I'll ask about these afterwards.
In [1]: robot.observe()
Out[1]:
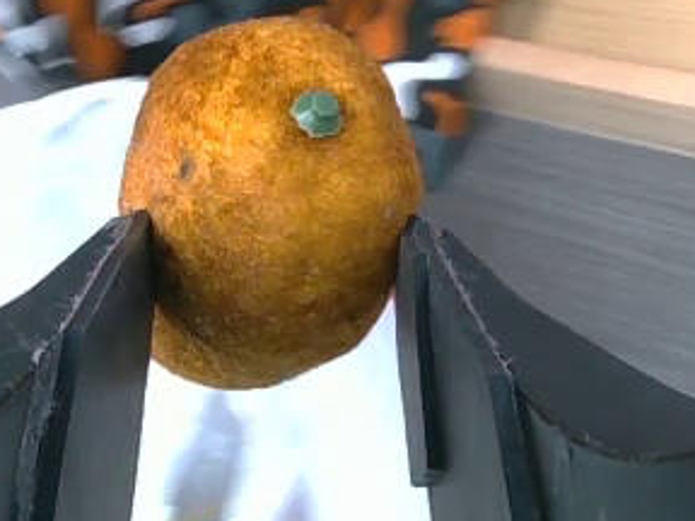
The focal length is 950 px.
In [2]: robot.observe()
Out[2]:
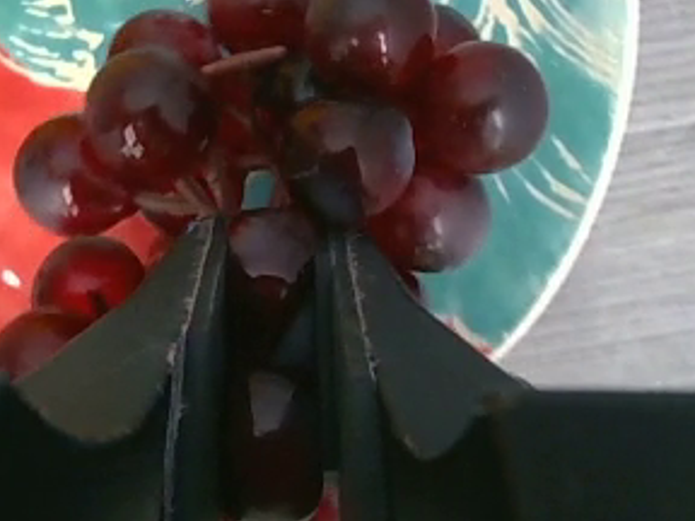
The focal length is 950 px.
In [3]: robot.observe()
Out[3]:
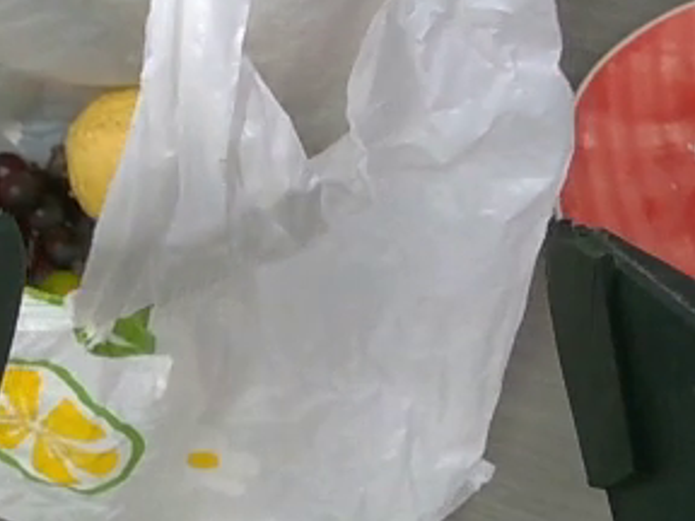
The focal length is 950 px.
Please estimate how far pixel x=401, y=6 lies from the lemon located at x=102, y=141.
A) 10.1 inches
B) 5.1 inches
A)
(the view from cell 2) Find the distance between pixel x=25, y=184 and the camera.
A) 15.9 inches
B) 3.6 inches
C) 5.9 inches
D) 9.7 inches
C)
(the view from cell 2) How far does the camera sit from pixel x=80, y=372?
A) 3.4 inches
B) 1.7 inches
A)
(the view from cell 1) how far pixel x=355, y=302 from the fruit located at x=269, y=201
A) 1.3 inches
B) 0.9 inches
B)
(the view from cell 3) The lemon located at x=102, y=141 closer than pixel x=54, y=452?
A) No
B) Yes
A)
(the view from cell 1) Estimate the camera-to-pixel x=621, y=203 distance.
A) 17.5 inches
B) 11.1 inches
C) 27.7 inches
A)
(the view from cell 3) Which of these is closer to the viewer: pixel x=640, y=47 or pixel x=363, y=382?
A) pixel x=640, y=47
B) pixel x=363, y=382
B)
